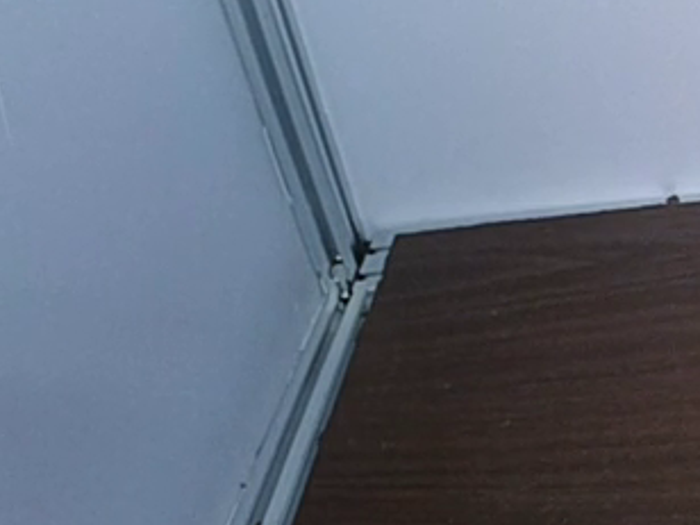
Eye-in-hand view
[request] What depth does the camera see the spot at pixel (114, 173) at in inches?
[reply] 13 in
[request] Give me the range from the camera to the spot at pixel (489, 482). I need it in inches.
[reply] 11 in
[request] What's the as-the-crow-flies distance from the spot at pixel (180, 14) to the spot at pixel (662, 30) in inches?
[reply] 11 in
